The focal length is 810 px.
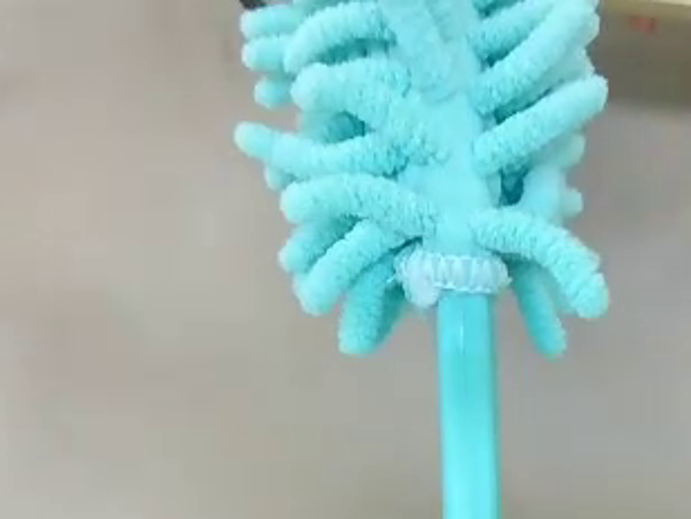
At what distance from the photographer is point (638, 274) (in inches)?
16.83

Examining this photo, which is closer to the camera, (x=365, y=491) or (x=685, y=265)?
(x=685, y=265)

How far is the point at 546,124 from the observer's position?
11.7cm

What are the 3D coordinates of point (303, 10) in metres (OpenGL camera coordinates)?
(-0.008, 0.042, -0.131)

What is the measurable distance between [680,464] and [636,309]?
90 mm

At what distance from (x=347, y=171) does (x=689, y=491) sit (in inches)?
14.29

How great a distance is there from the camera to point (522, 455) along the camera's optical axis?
0.432m

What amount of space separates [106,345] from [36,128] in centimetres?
17.3

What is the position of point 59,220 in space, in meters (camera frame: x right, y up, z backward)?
(-0.200, 0.031, -0.543)

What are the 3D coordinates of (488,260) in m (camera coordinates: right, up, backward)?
(0.021, 0.000, -0.118)

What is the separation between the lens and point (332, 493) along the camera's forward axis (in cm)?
46.0

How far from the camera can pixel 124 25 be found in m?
0.550

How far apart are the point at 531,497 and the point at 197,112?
31.9 cm

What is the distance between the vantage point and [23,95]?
1.867ft

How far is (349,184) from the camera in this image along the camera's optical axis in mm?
120

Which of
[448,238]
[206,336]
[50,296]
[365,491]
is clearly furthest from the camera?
[50,296]

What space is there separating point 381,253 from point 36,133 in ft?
1.650

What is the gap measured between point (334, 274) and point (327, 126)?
0.024 metres

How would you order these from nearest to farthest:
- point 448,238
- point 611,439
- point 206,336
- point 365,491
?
point 448,238
point 611,439
point 365,491
point 206,336

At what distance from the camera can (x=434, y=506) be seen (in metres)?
0.441

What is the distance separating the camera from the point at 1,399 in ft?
1.772

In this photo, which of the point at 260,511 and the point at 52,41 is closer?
the point at 260,511

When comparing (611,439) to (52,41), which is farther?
(52,41)
